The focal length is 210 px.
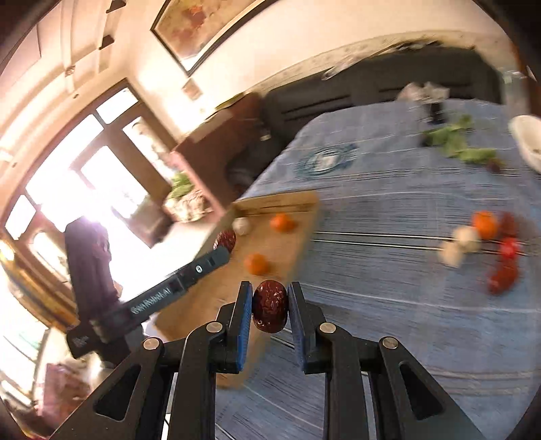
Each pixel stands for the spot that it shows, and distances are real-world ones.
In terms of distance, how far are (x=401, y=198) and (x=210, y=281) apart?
344 mm

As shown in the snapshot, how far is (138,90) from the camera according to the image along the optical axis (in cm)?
239.4

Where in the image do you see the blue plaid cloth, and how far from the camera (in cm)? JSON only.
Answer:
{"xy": [389, 203], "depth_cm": 26.5}

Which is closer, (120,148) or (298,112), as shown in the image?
(298,112)

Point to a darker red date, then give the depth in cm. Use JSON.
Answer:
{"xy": [269, 306], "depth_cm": 10.1}

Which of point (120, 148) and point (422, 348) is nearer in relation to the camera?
point (422, 348)

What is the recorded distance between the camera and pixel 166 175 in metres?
3.089

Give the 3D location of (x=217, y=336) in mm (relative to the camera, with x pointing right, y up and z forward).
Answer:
(-19, -40, 72)

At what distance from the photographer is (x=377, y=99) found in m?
0.925

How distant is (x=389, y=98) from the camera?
870 millimetres

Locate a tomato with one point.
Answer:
(510,247)

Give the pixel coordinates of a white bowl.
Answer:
[527,142]

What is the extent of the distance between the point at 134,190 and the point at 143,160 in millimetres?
498

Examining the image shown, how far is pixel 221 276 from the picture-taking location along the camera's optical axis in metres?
0.353

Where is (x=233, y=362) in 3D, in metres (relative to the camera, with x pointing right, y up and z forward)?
(-0.012, -0.045, 0.062)

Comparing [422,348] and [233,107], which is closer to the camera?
[422,348]

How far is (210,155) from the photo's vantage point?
1501mm

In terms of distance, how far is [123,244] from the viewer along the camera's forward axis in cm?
272.7

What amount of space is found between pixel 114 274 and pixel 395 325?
357.4 cm

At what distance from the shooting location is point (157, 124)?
2809 millimetres

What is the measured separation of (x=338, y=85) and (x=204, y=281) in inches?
54.27

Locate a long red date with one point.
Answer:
[502, 276]
